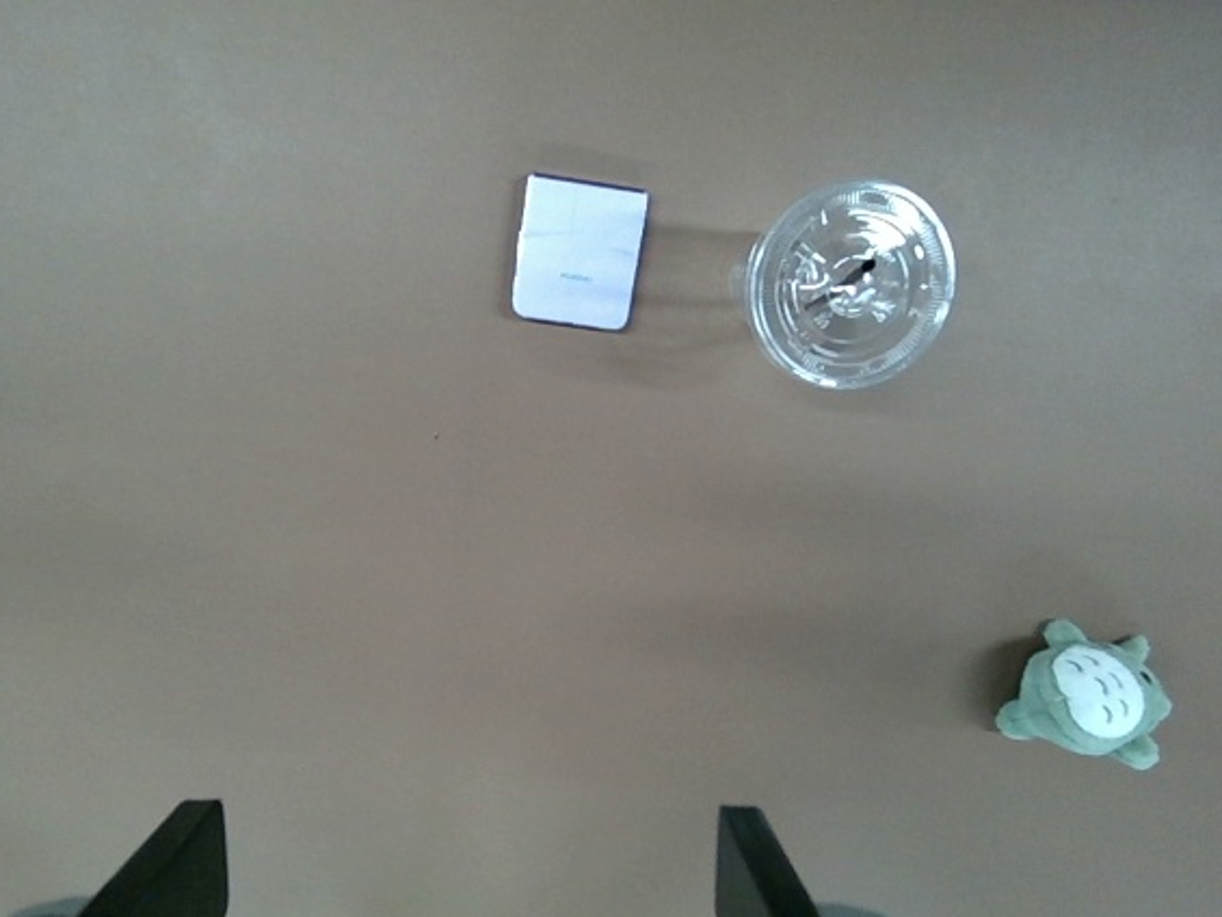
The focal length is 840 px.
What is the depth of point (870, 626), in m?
0.609
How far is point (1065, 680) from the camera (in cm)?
56.2
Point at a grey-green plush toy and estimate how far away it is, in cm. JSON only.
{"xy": [1095, 701], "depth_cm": 55.2}
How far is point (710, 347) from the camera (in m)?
0.555
